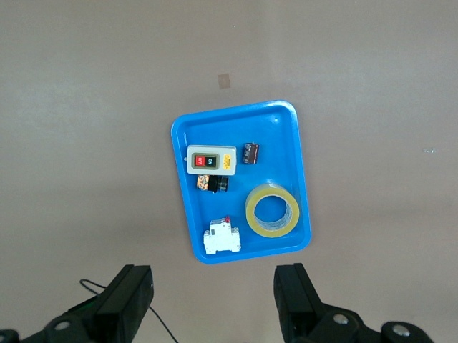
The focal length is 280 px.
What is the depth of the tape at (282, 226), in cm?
59.6
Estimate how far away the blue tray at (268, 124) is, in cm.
60.6
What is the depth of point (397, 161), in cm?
61.3
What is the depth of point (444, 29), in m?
0.570
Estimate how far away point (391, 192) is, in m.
0.625
